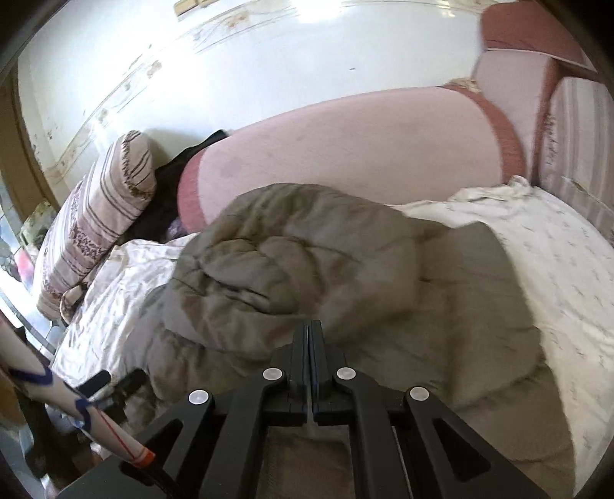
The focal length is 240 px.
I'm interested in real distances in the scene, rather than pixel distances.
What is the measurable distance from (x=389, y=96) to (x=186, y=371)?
55.3 cm

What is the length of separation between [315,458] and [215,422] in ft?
0.415

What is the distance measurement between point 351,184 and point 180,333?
33.4 centimetres

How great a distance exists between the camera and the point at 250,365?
0.168 metres

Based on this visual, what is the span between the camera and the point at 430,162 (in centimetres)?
34.0

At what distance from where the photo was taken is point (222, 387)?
16.2cm

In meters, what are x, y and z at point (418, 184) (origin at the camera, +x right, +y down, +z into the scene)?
(0.200, -0.139, 0.360)

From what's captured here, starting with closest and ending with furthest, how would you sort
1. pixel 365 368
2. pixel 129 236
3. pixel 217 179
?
pixel 365 368 → pixel 217 179 → pixel 129 236

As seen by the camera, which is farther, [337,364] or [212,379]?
[212,379]

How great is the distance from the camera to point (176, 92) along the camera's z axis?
0.503 metres

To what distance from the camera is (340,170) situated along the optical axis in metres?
0.372

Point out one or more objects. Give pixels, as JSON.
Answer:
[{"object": "sleeve", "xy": [35, 369]}]

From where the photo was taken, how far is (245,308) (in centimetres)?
19.1

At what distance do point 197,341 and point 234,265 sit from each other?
0.081m

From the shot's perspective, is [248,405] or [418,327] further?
[418,327]

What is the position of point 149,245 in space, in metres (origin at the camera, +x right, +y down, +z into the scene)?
(-0.380, -0.050, 0.496)

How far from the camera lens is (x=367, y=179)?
37.1 centimetres

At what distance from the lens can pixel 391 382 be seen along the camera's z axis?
0.132m
